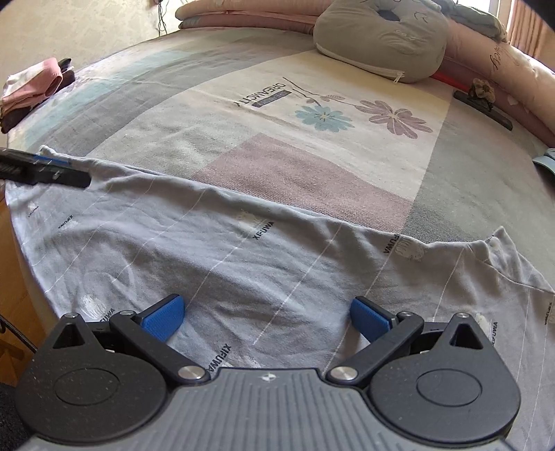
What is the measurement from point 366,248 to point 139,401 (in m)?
0.15

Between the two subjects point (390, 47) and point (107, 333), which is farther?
point (390, 47)

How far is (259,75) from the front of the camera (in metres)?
0.37

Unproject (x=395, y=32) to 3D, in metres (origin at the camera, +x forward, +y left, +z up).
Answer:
(0.369, -0.268, 0.439)

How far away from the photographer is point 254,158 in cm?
23.3

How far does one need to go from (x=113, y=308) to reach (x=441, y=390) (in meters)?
0.17

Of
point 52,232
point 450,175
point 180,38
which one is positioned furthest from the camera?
point 180,38

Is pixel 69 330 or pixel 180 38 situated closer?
pixel 69 330

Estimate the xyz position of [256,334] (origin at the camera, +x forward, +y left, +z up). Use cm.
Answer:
(13.5, 0.7, -5.2)

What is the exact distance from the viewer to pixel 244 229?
175 mm

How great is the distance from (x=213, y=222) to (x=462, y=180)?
264mm

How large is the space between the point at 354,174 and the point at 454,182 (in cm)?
12.0

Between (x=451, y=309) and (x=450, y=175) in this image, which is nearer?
(x=451, y=309)

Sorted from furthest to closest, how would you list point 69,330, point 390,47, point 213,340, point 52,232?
point 390,47 > point 52,232 > point 213,340 > point 69,330

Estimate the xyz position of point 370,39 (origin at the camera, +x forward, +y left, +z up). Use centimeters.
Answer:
(39.1, -21.3, 41.9)

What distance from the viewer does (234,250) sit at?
164mm

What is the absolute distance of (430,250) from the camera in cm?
15.3

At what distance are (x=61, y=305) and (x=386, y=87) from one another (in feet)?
1.77

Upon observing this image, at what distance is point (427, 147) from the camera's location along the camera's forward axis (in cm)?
25.9

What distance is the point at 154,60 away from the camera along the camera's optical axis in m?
0.51

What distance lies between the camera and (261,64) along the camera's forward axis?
0.41m

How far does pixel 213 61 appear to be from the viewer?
0.44 metres

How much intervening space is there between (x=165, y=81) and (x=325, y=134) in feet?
1.09
